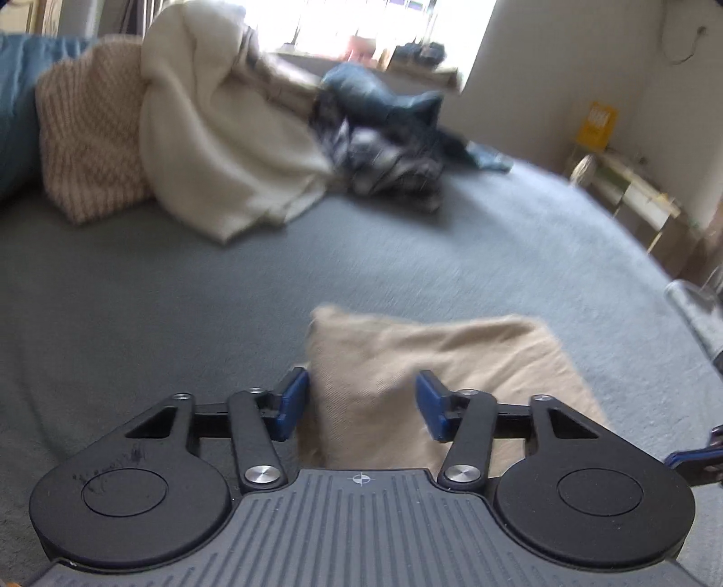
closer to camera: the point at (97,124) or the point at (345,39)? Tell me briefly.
The point at (97,124), I think.
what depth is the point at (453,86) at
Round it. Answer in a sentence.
I'd estimate 146 cm.
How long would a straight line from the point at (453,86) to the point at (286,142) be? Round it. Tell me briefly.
Around 148 cm, point to point.
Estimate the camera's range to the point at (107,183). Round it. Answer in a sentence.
The point at (107,183) sits about 29 cm away.
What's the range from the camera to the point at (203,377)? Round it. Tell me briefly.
20 cm.
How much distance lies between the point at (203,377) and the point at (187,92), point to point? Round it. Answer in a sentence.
That's roughly 36 cm.
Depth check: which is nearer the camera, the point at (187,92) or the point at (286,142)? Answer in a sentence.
The point at (187,92) is closer to the camera.
